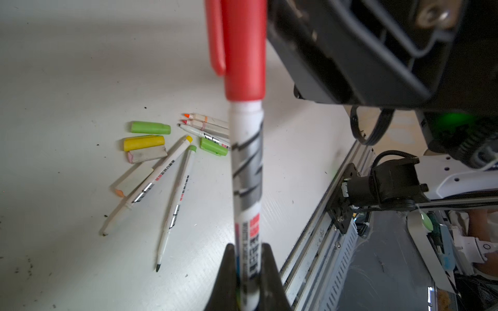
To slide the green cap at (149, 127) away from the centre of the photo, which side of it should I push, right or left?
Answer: right
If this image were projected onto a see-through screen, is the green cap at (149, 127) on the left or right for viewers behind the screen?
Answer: right
